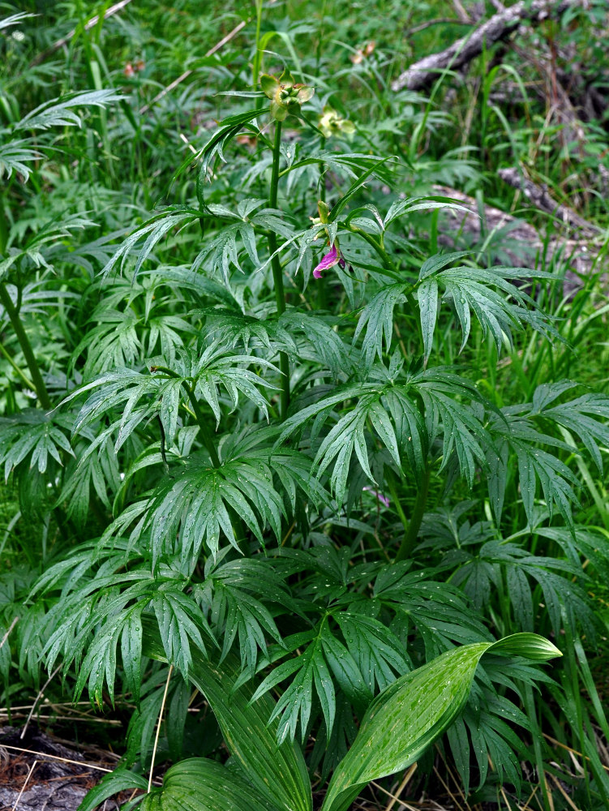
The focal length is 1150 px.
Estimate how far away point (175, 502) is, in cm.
125.9
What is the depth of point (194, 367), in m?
1.29
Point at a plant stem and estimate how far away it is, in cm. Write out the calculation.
Pixel: (278, 264)
Edge pixels: (276, 123), (283, 418)
Size in pixels = sqrt((283 - 276)^2 + (418 - 123)^2) = 295 px
Physical size ≈ 35.7 cm
Distance = focal length * physical size / size in pixels = 1150 * 35.7 / 295 = 139.2 cm
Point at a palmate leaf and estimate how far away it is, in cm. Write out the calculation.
Pixel: (216, 504)
Edge pixels: (101, 541), (310, 476)
Size in pixels = sqrt((310 - 101)^2 + (541 - 476)^2) = 219 px
Physical size ≈ 24.2 cm
Distance = focal length * physical size / size in pixels = 1150 * 24.2 / 219 = 127.1 cm
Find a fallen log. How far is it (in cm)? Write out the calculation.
Pixel: (546, 200)
Edge pixels: (499, 169), (599, 233)
Size in pixels = sqrt((599 - 499)^2 + (233 - 169)^2) = 119 px
Physical size ≈ 27.5 cm
Distance = focal length * physical size / size in pixels = 1150 * 27.5 / 119 = 265.8 cm
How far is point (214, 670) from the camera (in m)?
1.39
